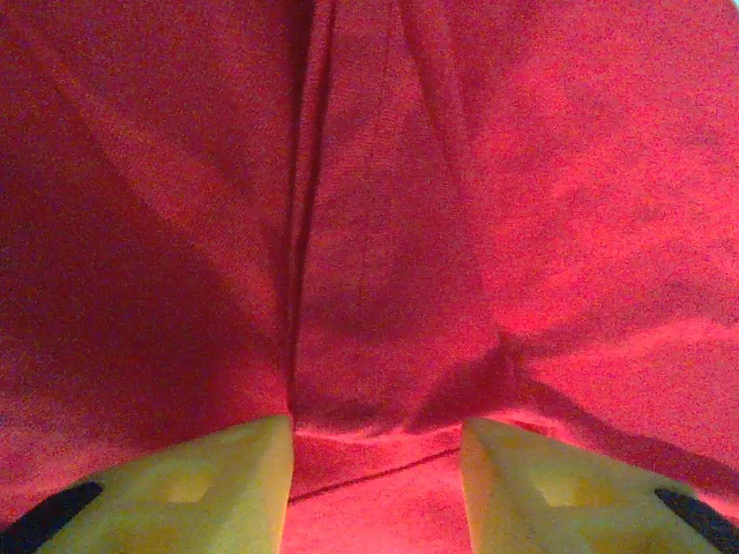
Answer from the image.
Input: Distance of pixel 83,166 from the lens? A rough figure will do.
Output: I'd estimate 9 centimetres.
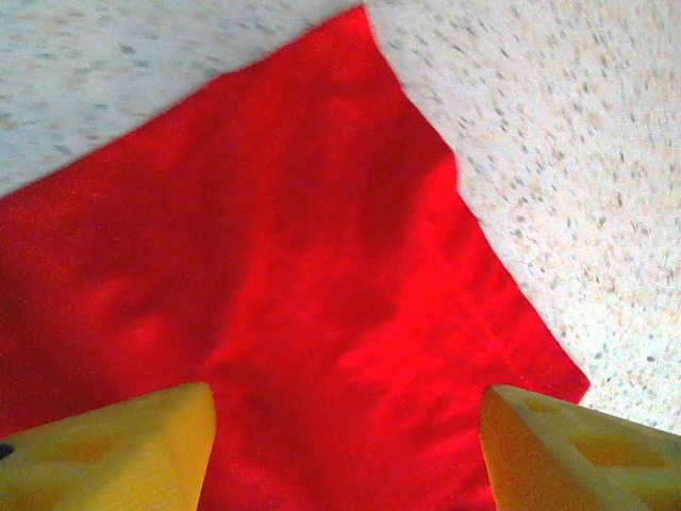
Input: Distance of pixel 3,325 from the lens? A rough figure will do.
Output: I'd estimate 12 centimetres.
